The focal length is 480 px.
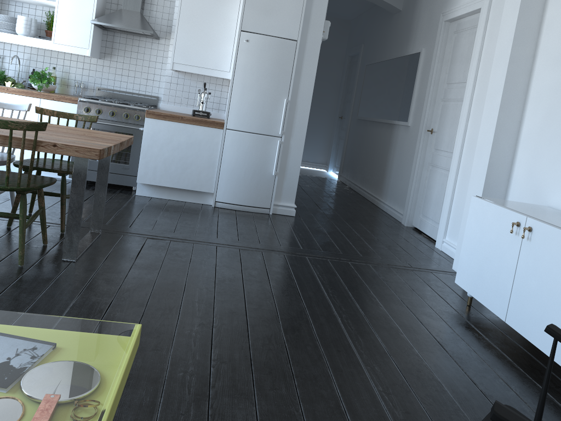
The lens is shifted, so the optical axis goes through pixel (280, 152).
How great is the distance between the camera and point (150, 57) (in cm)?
555

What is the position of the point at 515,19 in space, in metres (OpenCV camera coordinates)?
(1.80, -1.02, 3.69)

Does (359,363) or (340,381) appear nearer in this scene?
(340,381)

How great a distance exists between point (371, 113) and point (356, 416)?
5991 mm

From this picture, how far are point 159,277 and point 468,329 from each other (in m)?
1.86

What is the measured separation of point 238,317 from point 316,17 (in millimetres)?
3370

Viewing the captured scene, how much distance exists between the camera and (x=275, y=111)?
493 cm

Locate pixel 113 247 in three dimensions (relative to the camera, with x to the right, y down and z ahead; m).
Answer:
(-1.13, 0.64, 3.26)

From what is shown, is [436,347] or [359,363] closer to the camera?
[359,363]

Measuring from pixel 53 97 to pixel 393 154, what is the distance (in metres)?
4.12

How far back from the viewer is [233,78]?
5092mm

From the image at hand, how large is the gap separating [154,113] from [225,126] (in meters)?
0.72

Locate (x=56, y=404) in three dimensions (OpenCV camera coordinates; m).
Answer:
(-3.75, 4.20, 8.07)

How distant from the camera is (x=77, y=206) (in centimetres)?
287

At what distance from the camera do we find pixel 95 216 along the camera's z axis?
11.4 feet

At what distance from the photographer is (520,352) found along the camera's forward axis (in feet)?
8.64

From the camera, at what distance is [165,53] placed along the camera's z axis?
5568 mm

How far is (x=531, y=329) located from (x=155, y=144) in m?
3.61

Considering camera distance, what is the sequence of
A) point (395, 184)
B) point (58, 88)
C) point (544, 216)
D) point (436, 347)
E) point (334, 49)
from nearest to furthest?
point (436, 347) < point (544, 216) < point (58, 88) < point (395, 184) < point (334, 49)

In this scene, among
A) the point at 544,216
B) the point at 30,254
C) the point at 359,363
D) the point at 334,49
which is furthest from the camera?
the point at 334,49

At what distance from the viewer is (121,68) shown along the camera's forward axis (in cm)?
553

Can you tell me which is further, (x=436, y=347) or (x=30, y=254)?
(x=30, y=254)

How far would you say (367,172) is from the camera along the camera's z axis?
731cm
